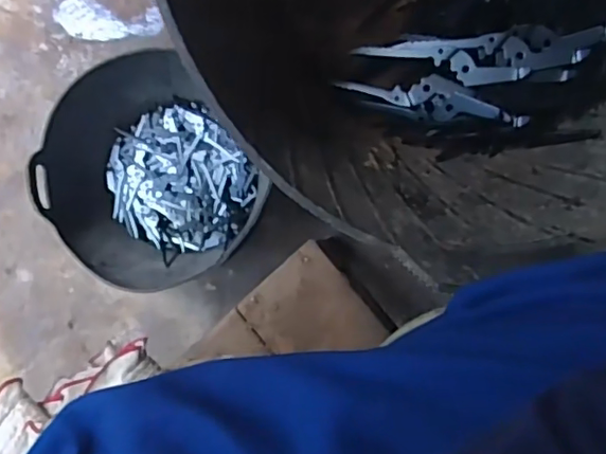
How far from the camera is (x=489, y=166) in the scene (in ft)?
1.600

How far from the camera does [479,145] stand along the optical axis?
1.634ft

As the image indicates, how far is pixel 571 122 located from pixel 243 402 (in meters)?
0.359

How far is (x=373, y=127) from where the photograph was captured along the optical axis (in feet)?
1.754

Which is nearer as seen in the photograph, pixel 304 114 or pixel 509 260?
pixel 509 260

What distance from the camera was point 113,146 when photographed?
1.153 meters

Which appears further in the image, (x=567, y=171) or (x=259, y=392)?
(x=567, y=171)

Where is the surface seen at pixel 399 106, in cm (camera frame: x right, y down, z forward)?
(8.4, -10.5, 51.8)

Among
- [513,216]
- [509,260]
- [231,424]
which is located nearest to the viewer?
[231,424]

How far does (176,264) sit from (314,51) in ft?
2.180

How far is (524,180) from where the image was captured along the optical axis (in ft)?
1.495

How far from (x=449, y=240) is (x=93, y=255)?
2.687 feet

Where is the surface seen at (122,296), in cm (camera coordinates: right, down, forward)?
(-38.6, 15.0, 124.6)

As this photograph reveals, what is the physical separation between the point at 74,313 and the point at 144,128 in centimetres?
42.5

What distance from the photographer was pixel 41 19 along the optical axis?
1.264m

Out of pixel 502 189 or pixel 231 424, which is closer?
pixel 231 424

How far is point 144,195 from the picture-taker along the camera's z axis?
1167 millimetres

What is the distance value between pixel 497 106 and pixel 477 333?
24.2 centimetres

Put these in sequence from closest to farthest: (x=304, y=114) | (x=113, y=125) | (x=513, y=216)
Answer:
1. (x=513, y=216)
2. (x=304, y=114)
3. (x=113, y=125)

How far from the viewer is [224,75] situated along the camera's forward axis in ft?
1.270

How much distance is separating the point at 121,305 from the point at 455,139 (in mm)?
933

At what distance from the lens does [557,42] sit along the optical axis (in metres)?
0.478

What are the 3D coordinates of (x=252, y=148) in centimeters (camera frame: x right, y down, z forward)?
(-3.1, -4.8, 36.2)
